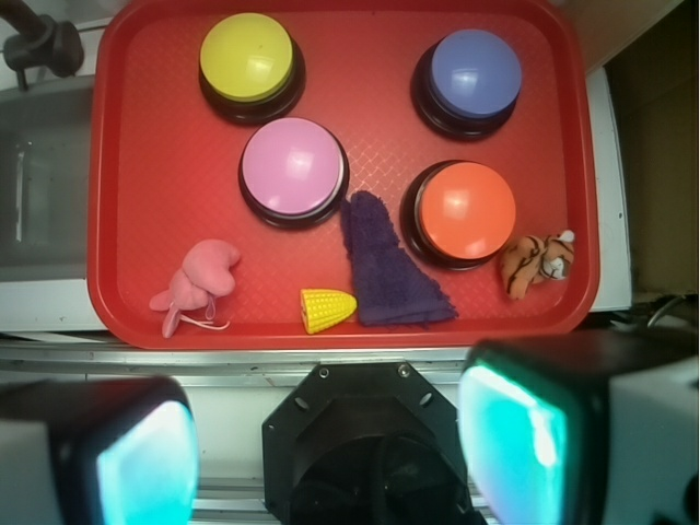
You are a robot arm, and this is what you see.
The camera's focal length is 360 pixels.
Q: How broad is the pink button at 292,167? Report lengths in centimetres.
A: 8.1 centimetres
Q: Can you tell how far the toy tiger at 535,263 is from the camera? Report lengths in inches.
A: 10.8 inches
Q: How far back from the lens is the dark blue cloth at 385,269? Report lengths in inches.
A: 11.2 inches
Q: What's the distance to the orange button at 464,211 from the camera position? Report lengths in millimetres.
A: 259 millimetres
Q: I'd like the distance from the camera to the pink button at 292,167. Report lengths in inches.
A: 10.4 inches
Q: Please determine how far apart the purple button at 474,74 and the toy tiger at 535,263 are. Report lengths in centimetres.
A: 15.1 centimetres
